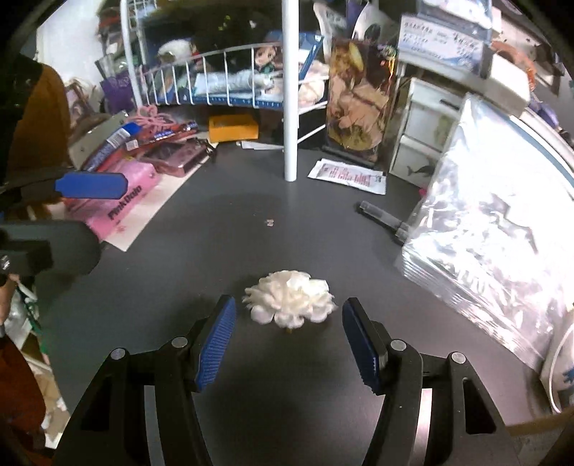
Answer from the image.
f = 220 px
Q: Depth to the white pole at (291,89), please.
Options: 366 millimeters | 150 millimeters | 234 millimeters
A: 150 millimeters
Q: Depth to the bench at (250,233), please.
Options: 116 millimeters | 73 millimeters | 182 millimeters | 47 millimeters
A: 182 millimeters
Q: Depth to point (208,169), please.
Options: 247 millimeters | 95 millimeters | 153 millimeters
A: 247 millimeters
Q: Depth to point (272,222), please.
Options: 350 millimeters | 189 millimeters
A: 189 millimeters
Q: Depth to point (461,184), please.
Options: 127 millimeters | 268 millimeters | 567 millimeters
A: 127 millimeters
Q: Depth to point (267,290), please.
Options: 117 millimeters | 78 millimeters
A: 117 millimeters
